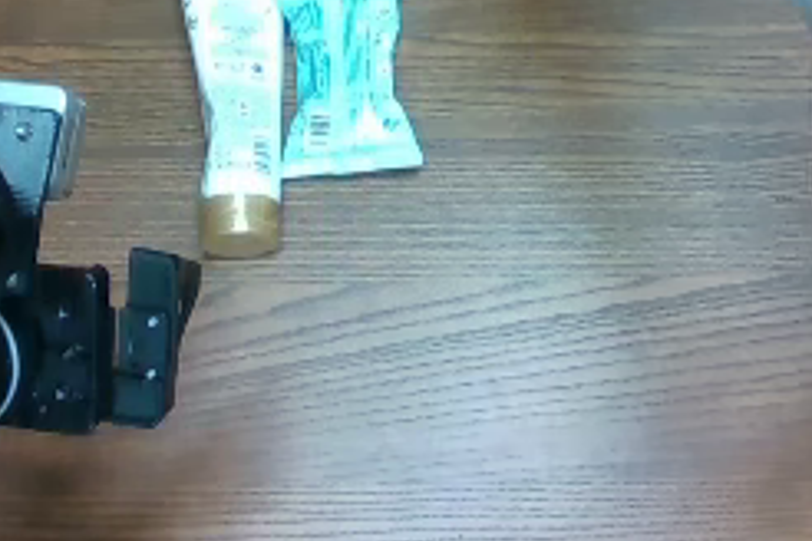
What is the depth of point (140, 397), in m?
0.578
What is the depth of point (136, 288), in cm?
57.8
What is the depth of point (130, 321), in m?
0.574
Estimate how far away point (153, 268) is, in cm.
57.5
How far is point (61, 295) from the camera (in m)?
0.556
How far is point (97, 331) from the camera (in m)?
0.555
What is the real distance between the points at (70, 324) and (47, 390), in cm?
2.8
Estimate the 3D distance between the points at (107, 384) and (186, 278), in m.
0.079
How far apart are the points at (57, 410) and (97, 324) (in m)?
0.039
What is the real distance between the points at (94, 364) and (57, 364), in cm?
1.5
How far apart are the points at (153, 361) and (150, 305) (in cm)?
2.1
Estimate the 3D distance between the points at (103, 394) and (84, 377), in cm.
1.0
